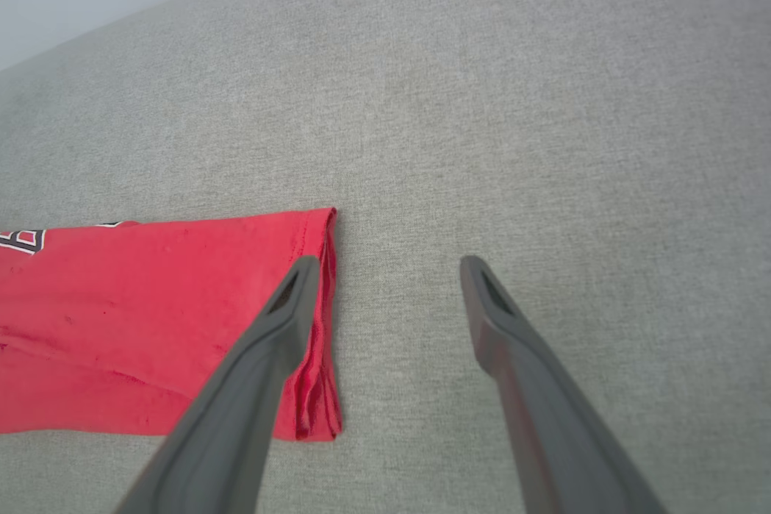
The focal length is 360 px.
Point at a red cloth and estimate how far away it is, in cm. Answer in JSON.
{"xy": [96, 314], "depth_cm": 22.7}
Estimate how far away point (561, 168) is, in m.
0.188
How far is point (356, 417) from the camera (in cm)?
18.1
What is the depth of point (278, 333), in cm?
7.8
